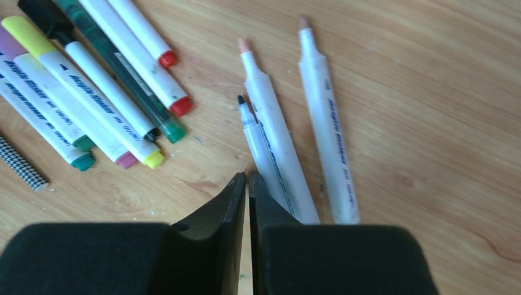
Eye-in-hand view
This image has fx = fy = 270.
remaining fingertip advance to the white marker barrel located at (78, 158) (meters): 0.02
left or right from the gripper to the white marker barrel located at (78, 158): left
